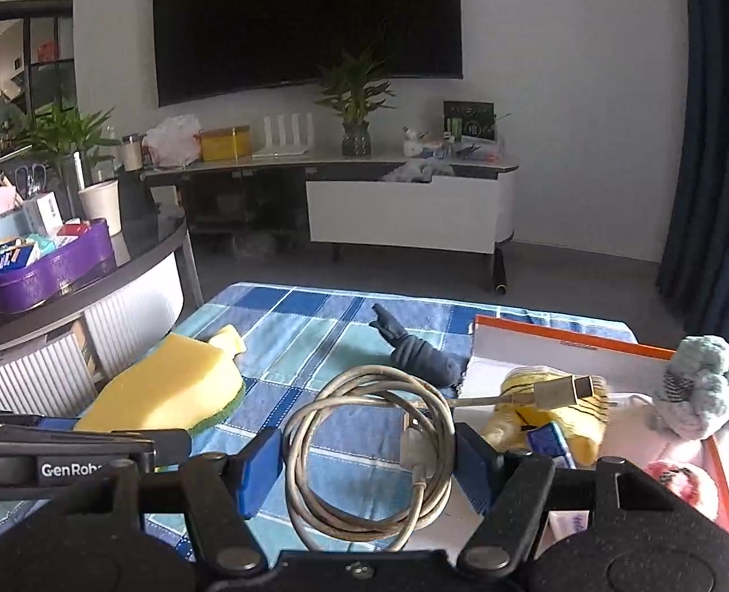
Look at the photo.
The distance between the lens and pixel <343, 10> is 134.8 cm.
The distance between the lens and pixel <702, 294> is 102.9 cm.
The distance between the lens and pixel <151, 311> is 74.7 cm.
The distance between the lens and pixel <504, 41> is 131.7 cm.
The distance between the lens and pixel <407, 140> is 136.1 cm.
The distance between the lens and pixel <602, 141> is 136.6 cm.
